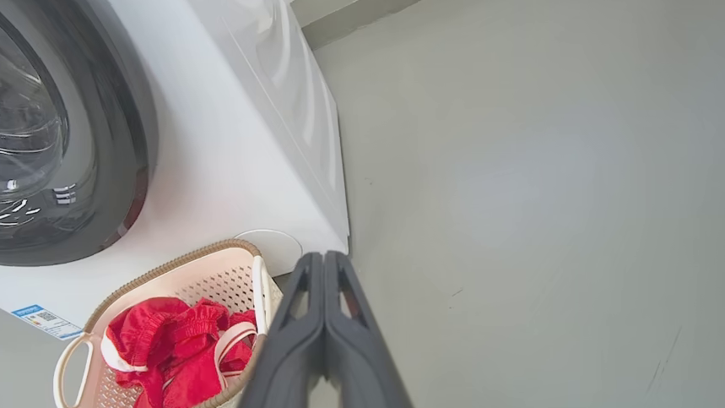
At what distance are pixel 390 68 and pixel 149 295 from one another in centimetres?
65.4

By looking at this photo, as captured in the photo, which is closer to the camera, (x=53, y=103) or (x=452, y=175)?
(x=53, y=103)

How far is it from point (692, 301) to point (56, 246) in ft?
2.195

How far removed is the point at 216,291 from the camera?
547 millimetres

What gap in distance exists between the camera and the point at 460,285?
19.67 inches

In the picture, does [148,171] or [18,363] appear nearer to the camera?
[148,171]

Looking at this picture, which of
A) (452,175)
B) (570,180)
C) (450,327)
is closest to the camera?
(450,327)

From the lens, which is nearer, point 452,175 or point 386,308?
point 386,308

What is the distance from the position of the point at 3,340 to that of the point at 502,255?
98.7cm

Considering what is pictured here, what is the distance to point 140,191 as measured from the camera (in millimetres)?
400

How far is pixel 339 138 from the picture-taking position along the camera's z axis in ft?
2.589

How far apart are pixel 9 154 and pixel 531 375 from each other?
0.603 m

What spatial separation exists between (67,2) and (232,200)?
259mm

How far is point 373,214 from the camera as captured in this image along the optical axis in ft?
2.065

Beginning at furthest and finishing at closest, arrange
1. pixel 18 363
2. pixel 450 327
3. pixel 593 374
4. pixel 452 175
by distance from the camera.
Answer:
pixel 18 363 > pixel 452 175 > pixel 450 327 > pixel 593 374

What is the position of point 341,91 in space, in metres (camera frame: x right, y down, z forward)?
(-0.045, -0.246, 0.909)

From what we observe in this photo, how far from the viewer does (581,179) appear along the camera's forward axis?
1.768ft

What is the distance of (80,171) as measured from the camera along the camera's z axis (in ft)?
1.287

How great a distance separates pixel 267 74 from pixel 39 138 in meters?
0.262

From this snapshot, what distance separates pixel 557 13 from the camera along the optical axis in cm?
80.2

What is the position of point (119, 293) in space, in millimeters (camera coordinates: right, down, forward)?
(-327, 123, 521)

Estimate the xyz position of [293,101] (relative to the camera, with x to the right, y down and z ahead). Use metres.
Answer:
(-0.088, -0.131, 0.524)

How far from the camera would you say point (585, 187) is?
529mm
